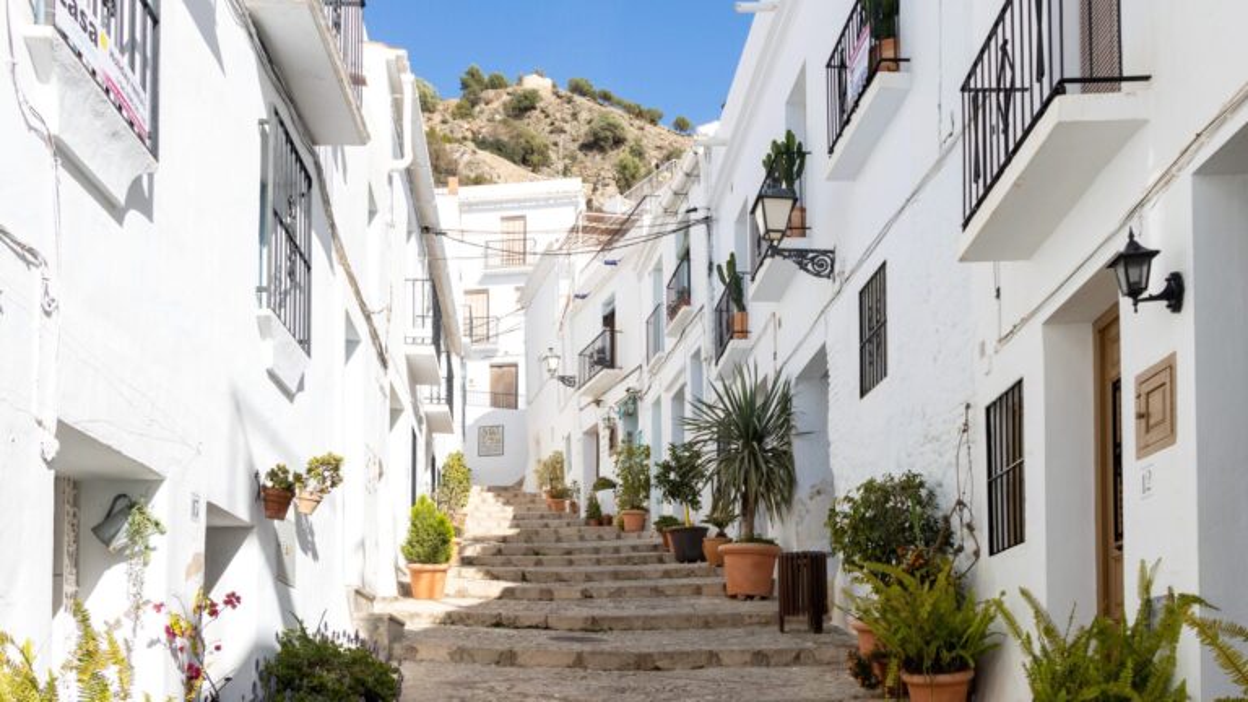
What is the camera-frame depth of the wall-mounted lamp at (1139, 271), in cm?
582.4
